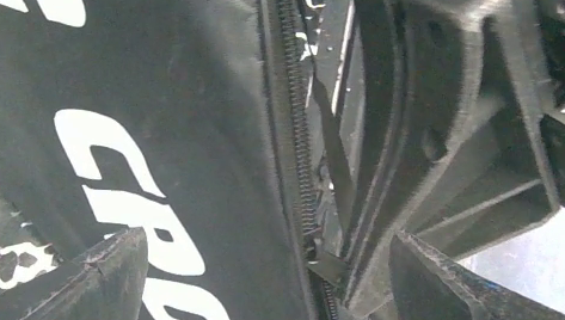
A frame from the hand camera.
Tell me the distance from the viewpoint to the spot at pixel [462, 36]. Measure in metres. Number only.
0.113
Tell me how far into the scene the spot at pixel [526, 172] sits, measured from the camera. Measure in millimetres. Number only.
162
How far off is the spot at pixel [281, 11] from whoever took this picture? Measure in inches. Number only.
5.8
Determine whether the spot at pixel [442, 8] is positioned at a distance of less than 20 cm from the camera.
Yes.
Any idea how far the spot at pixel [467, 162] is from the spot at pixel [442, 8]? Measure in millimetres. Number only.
63
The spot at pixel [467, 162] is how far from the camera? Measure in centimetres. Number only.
16.3
